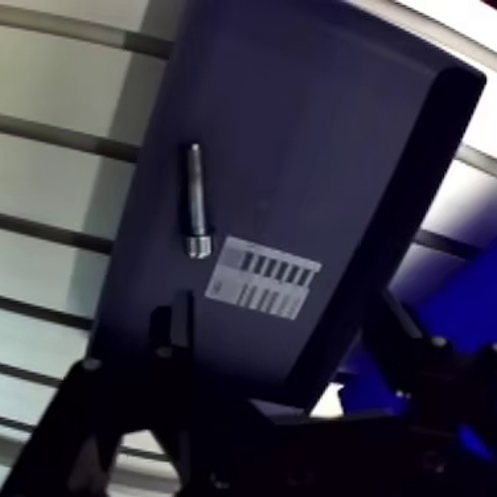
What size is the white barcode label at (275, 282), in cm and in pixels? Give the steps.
Physical size ≈ 5.0 cm
Edges: (215, 266), (308, 292)
Apparent size = √((308 − 215)² + (292 − 266)²) = 97 px
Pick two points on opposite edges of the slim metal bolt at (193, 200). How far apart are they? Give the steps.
Physical size ≈ 4.7 cm
Edges: (188, 151), (200, 258)
Apparent size = √((200 − 188)² + (258 − 151)²) = 108 px
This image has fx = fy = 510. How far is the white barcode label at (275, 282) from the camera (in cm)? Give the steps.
Depth = focal length × physical size / apparent size = 510 × 5.0 / 97 = 26.3 cm
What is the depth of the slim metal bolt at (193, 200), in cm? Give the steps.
Depth = focal length × physical size / apparent size = 510 × 4.7 / 108 = 22.2 cm
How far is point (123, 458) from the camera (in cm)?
32.8
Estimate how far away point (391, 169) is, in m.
0.222
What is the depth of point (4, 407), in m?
0.304
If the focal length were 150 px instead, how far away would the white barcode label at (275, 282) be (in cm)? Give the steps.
Depth = focal length × physical size / apparent size = 150 × 5.0 / 97 = 7.7 cm
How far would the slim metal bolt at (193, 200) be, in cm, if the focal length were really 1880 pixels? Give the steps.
Depth = focal length × physical size / apparent size = 1880 × 4.7 / 108 = 81.8 cm
